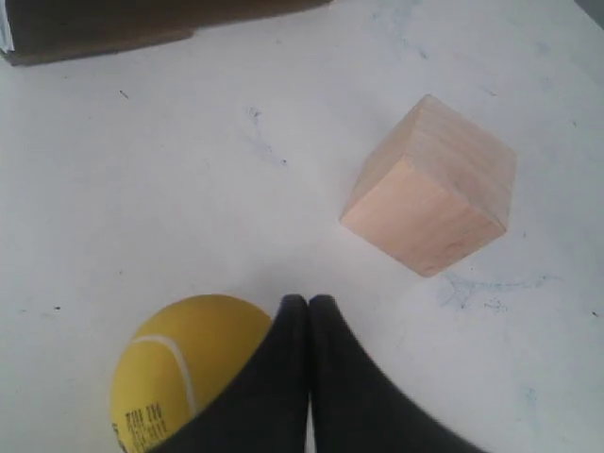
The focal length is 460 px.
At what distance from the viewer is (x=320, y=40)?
0.337m

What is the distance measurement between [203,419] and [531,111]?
42.0cm

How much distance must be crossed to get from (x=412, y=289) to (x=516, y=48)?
1.086ft

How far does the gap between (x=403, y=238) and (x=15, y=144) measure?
187 millimetres

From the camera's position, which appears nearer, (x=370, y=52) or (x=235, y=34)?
(x=235, y=34)

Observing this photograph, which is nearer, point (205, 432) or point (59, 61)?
point (205, 432)

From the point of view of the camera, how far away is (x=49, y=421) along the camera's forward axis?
159 mm

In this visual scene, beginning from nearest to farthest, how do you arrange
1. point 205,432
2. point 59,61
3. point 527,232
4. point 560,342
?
point 205,432, point 59,61, point 560,342, point 527,232

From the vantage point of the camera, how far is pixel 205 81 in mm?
270

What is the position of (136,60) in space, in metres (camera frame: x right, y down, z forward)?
(-0.090, -0.080, 0.258)

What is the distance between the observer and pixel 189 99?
258mm

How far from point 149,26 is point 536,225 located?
28.2 cm

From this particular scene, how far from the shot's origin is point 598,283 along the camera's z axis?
0.321 m

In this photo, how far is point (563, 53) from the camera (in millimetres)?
509

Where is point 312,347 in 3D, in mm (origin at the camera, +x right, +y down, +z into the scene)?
(2, 28, 91)

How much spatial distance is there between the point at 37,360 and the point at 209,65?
0.182 m

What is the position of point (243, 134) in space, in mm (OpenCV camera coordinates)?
(-32, -40, 261)

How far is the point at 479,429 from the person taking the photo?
0.224 meters

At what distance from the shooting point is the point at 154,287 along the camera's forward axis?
0.197 meters

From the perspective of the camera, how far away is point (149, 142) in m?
0.233

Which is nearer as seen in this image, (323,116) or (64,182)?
(64,182)

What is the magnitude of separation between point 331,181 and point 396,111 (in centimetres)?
9.4

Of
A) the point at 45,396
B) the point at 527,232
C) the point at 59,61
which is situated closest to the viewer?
the point at 45,396
